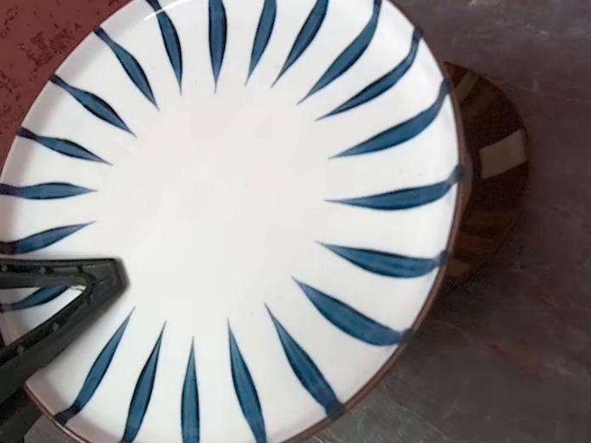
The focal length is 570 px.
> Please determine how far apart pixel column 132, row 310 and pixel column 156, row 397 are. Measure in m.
Pixel column 132, row 310 and pixel column 156, row 397 sit about 0.038 m from each other.
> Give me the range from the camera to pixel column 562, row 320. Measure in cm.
In this image, the depth of pixel column 562, row 320 is roughly 31.4 cm.
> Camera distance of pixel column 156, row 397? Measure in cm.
Pixel column 156, row 397 sits 21.2 cm from the camera.
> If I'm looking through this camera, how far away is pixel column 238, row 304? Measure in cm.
The camera sees pixel column 238, row 304 at a depth of 22.2 cm.
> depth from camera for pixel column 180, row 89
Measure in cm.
The z-distance from the camera to pixel column 180, row 89 is 26.2 cm.
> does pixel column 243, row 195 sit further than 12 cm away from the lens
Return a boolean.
true
